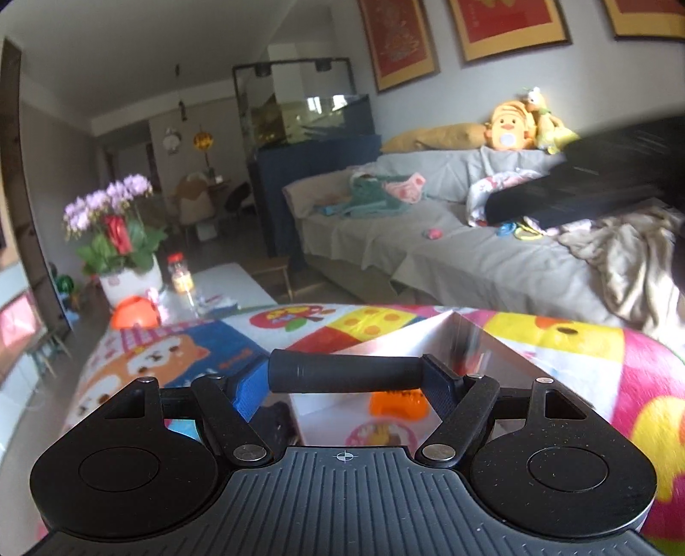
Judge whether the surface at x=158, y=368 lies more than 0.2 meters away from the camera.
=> yes
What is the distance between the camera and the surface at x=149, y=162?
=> 4.56 meters
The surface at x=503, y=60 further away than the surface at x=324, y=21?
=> no
